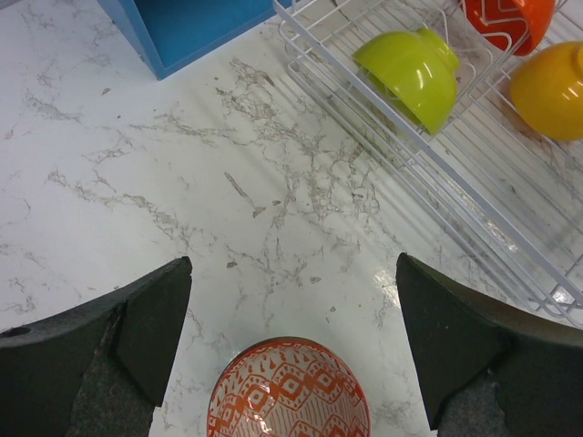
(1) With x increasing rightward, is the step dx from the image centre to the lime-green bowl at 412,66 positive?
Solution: yes
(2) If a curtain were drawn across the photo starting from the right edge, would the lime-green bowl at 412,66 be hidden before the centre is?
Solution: yes
